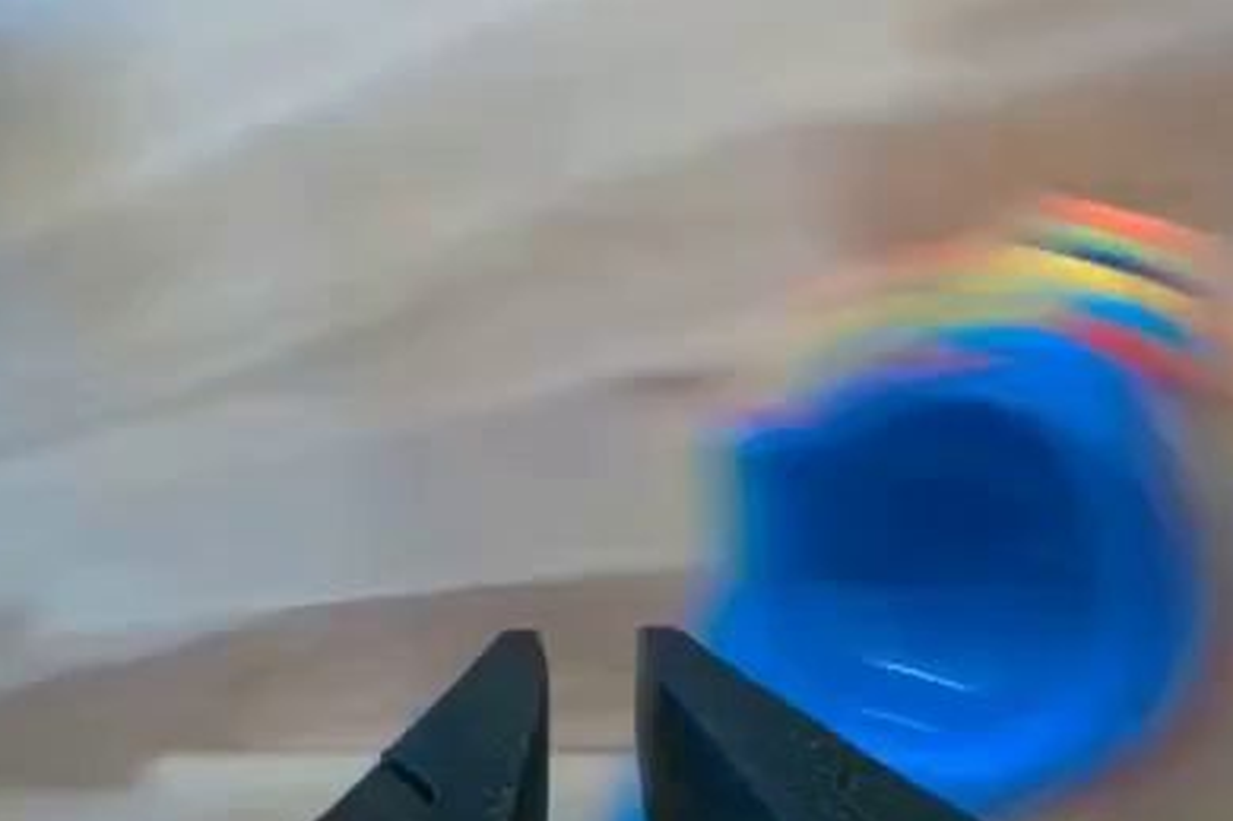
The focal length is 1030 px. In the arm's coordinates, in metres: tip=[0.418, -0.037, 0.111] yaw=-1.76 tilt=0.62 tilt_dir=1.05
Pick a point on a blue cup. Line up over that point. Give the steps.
Blue cup: at (958, 568)
Going straight down, the gripper lands at: (767, 573)
Gap right in the picture ≈ 0.025 m
Gap up in the picture ≈ 0.003 m
Picture right, in the arm's axes = (cos(yaw), sin(yaw)) = (cos(-1.76), sin(-1.76)) = (-0.188, -0.982)
Picture up, in the arm's axes = (-sin(yaw), cos(yaw)) = (0.982, -0.188)
Move = gap right × picture right + gap up × picture up = 0.025 × (-0.188, -0.982) + 0.003 × (0.982, -0.188) = (-0.002, -0.025) m
Goal = tip + move = (0.418, -0.037) + (-0.002, -0.025) = (0.416, -0.062) m
Distance to move = √((-0.002)² + (-0.025)²) = 0.025 m
Lined up before moving (within 0.02 m)? 0.025 ≥ 0.02, so no
